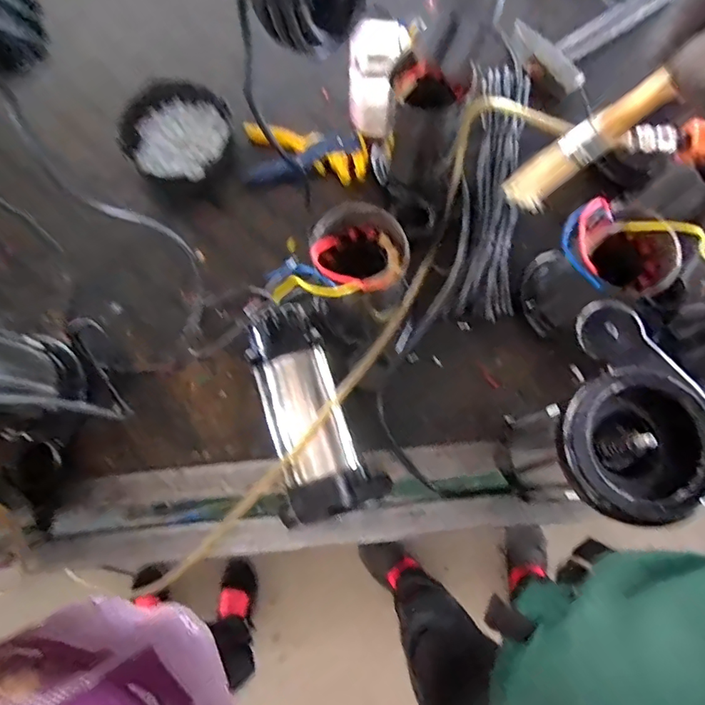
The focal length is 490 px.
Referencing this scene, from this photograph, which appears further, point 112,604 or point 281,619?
point 281,619

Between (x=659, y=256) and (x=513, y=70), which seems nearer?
(x=659, y=256)

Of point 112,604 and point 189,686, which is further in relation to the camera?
point 112,604

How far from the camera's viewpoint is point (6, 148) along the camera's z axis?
2.192ft

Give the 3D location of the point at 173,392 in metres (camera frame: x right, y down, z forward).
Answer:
(-0.222, 0.050, 0.614)

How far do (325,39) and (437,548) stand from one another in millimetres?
1237

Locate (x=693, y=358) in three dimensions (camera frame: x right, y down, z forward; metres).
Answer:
(0.413, 0.007, 0.598)

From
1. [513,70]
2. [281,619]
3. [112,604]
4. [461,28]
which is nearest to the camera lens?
[461,28]

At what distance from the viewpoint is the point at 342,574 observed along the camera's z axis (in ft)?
4.205

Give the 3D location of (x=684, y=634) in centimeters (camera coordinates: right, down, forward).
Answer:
(19.0, 16.2, 28.3)

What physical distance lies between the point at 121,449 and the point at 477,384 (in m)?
0.441

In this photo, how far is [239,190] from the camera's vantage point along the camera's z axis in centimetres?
70.2

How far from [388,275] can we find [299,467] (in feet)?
0.725

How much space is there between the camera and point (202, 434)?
0.607m

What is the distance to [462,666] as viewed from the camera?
3.054 ft

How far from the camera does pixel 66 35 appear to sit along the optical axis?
709 millimetres

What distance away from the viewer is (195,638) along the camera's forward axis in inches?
31.20

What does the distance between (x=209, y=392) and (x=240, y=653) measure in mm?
859

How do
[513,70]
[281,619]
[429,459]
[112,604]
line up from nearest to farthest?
[429,459] → [513,70] → [112,604] → [281,619]

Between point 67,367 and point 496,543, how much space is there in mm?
1196

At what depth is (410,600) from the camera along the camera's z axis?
43.10 inches

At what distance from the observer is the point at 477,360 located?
622 mm

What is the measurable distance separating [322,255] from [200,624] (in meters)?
0.688
